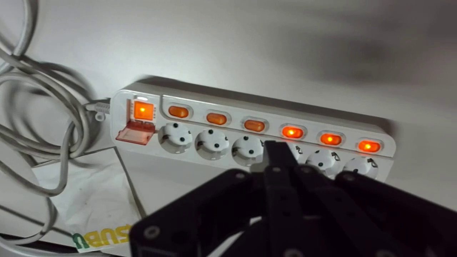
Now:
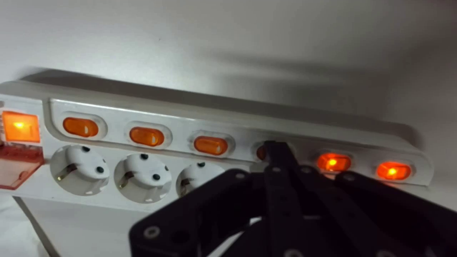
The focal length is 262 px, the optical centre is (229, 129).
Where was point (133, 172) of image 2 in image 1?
[203, 142]
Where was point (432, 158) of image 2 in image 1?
[403, 142]
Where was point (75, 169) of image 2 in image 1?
[167, 138]
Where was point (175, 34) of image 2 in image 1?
[234, 56]
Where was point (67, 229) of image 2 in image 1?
[151, 180]
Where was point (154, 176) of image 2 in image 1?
[215, 145]
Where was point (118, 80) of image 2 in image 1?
[196, 83]
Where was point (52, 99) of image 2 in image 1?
[163, 95]
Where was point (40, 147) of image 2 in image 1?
[152, 123]
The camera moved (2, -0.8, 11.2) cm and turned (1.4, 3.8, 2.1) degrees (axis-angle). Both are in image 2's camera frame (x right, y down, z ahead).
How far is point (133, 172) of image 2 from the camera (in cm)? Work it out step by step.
Same point in image 1: (203, 142)
Lens distortion: small
Corrected for the turn = (203, 142) rotated by (-1.4, -3.8, -2.1) degrees = (186, 150)
Parallax in x = 186 − 133 = 53 px
Pixels from centre = 186 − 229 = -43 px
Depth = (focal length × move right − pixels from centre × move ahead) ÷ parallax = (262 × 2 − (-43) × 11.2) ÷ 53 = (524 − (-481.6)) ÷ 53 = 1005.6 ÷ 53 = 19.0 cm
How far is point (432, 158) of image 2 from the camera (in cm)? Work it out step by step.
Same point in image 1: (403, 142)
Lens distortion: small
Corrected for the turn = (403, 142) rotated by (-1.4, -3.8, -2.1) degrees = (380, 142)
Parallax in x = 380 − 432 = -52 px
Pixels from centre = 380 − 229 = 151 px
Depth = (focal length × move right − pixels from centre × move ahead) ÷ parallax = (262 × 2 − 151 × 11.2) ÷ (-52) = (524 − 1691.2) ÷ (-52) = -1167.2 ÷ (-52) = 22.4 cm
